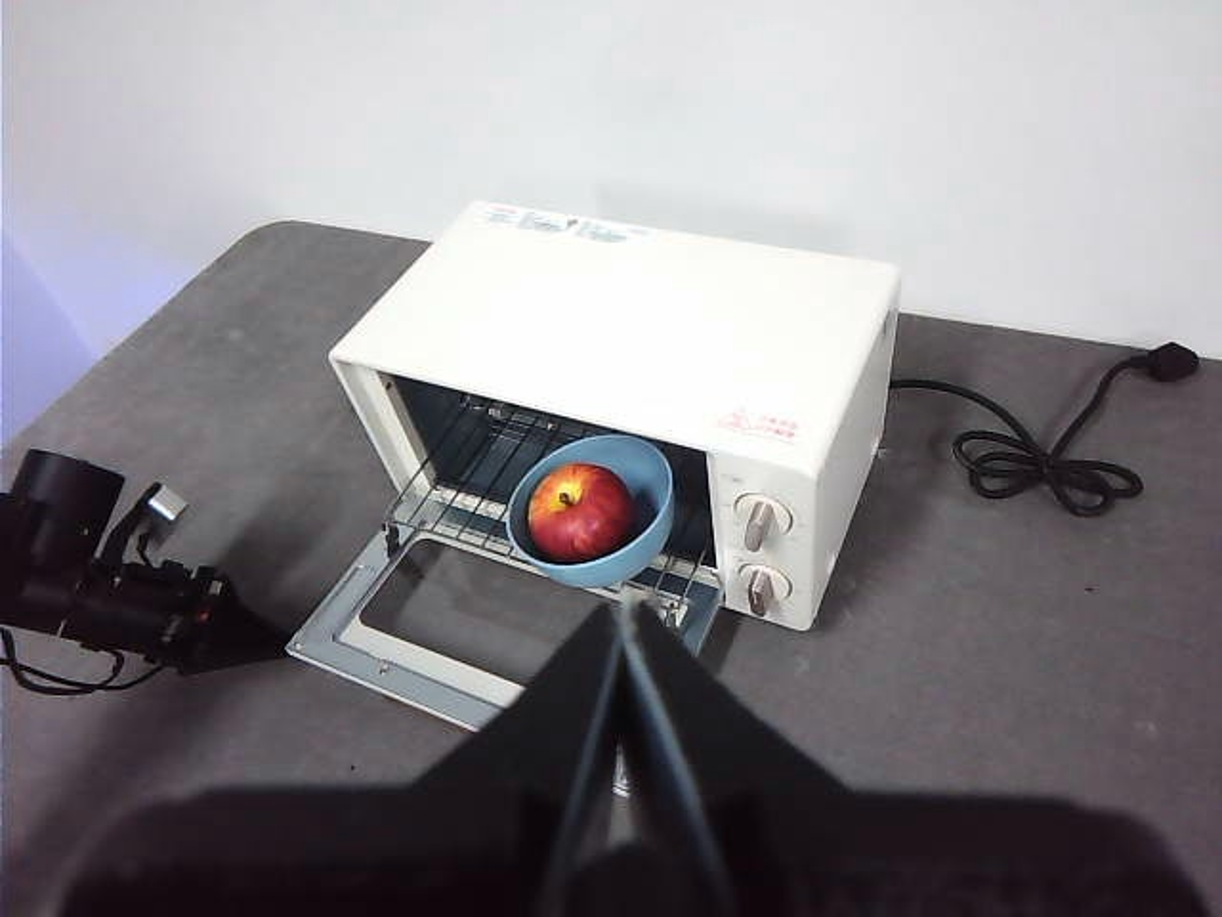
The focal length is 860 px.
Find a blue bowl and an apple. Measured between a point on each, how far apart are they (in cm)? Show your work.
Blue bowl: pixel (631, 457), depth ≈ 61.0 cm
Apple: pixel (579, 514), depth ≈ 57.0 cm
Difference across the image ≈ 5.1 cm
Depth difference = 61.0 − 57.0 = 4.0 cm
Straight-line distance = √(difference across the image² + depth difference²) = √(5.1² + 4.0²) = 6.5 cm
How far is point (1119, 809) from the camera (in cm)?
54.1
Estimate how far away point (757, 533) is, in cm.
52.5
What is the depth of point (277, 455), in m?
0.855
